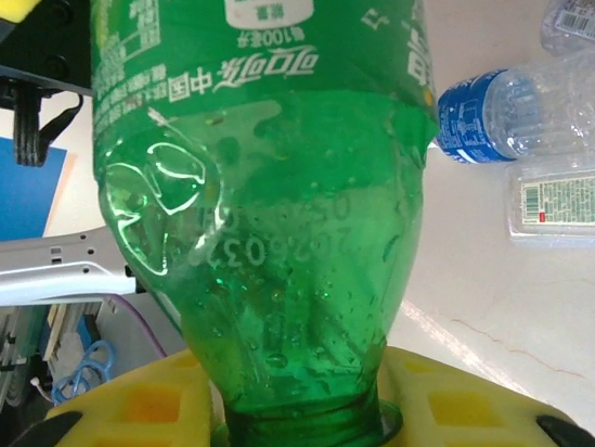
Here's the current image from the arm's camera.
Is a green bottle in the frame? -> Yep.
